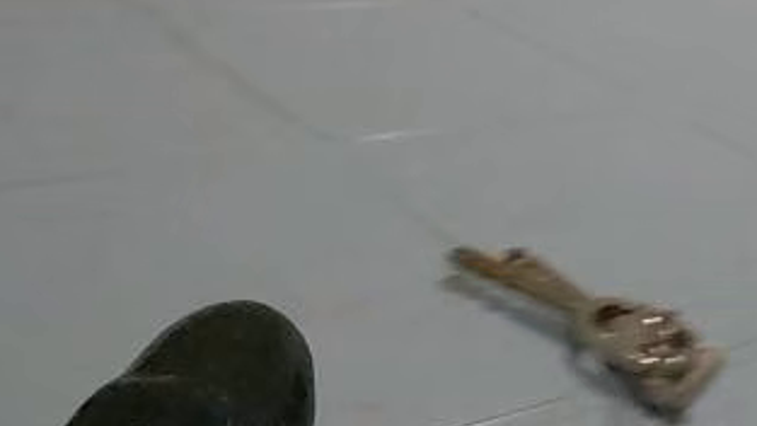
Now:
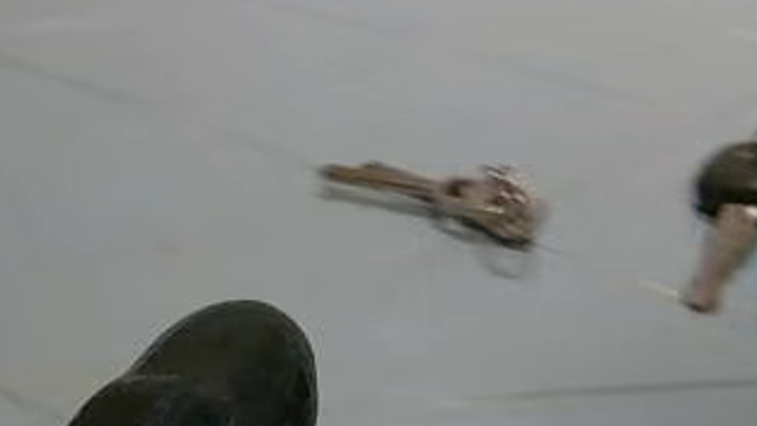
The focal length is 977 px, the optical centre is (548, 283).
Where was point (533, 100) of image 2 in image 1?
[752, 199]
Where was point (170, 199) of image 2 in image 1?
[268, 253]
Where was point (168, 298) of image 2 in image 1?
hidden
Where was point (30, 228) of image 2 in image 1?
[98, 260]
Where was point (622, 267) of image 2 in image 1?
out of view
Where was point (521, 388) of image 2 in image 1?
out of view
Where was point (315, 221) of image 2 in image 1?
[422, 321]
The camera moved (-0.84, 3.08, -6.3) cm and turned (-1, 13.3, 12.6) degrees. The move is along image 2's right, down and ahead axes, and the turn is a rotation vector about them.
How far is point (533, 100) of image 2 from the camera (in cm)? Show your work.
Match in image 1: (752, 199)
Lens distortion: small
Without the rotation = (752, 199) rotated by (1, -13.3, -12.6) degrees = (500, 166)
Disparity in y = 166 - 100 = 66 px
Pixels from centre = 166 - 283 = -117 px
Depth = (focal length * move down - pixels from centre * move ahead) / disparity = (977 * 3.08 - (-117) * (-6.3)) / 66 = (3009.16 - 737.1) / 66 = 2272.06 / 66 = 34.4 cm
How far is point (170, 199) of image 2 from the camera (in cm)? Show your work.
Match in image 1: (268, 253)
Lens distortion: small
Without the rotation = (268, 253) rotated by (1, -13.3, -12.6) degrees = (0, 327)
Disparity in x = 0 - 170 = -170 px
Pixels from centre = 0 - 548 = -548 px
Depth = (focal length * move right - pixels from centre * move ahead) / disparity = (977 * (-0.84) - (-548) * (-6.3)) / (-170) = (-820.68 - 3452.4) / (-170) = -4273.08 / (-170) = 25.1 cm
